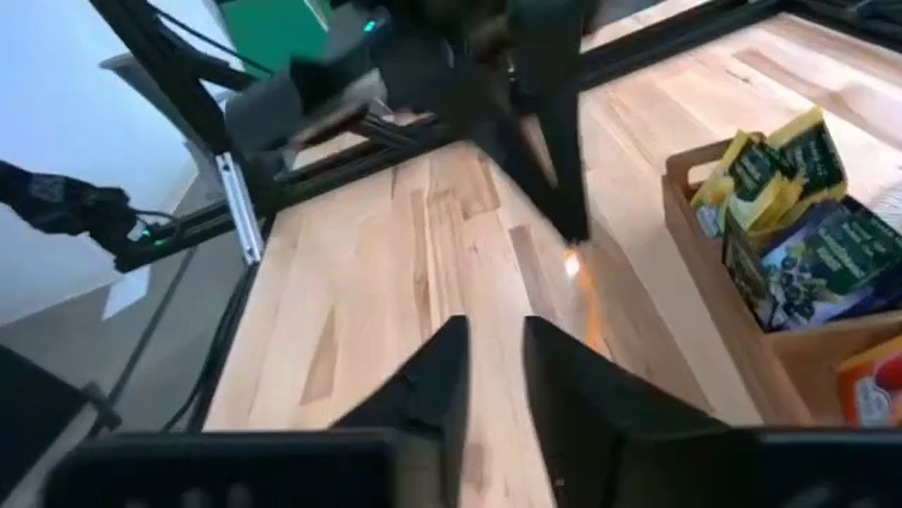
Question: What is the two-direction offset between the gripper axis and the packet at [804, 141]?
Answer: 20.8 cm to the right / 2.2 cm up

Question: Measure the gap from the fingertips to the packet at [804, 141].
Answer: 28.8 cm

